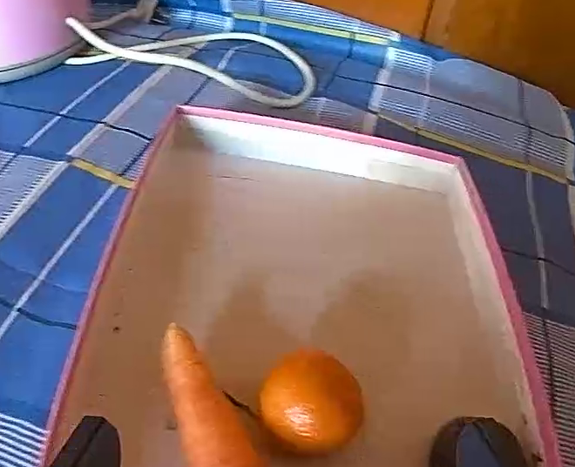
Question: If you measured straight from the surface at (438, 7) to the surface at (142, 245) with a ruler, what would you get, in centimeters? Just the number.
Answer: 39.9

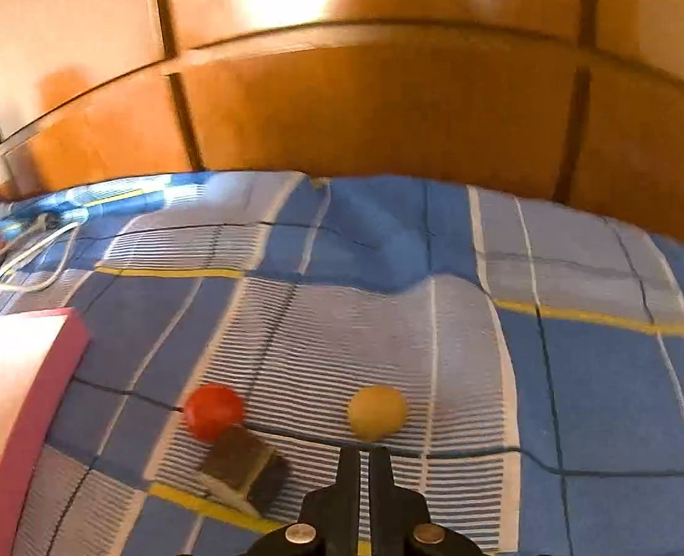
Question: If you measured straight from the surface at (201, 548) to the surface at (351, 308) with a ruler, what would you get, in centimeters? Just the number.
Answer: 15.9

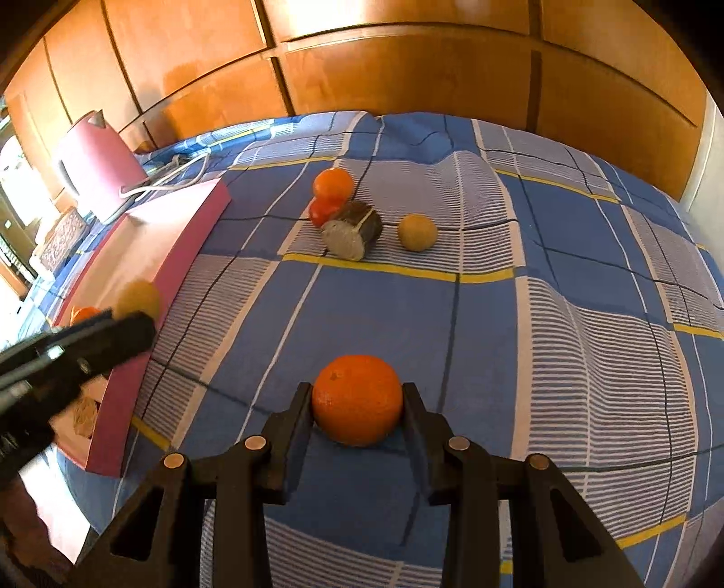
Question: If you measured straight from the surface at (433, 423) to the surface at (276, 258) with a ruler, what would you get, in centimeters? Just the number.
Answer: 16.5

